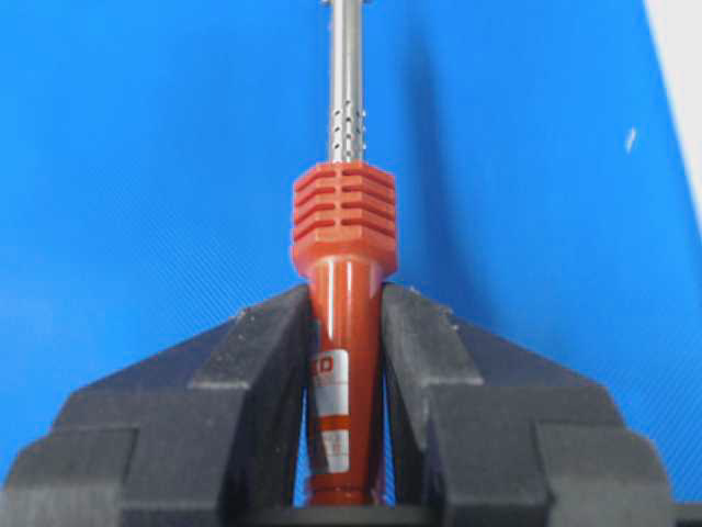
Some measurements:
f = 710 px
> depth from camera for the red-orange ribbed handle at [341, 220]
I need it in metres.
About 0.151m from the camera.
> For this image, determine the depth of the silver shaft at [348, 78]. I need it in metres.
0.165m, roughly.
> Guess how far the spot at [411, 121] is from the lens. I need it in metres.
0.212m from the camera.
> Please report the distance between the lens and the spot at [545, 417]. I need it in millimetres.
Close to 78mm.
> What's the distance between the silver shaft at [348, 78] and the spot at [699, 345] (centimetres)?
The distance is about 10.3cm.
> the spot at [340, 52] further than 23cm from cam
nope
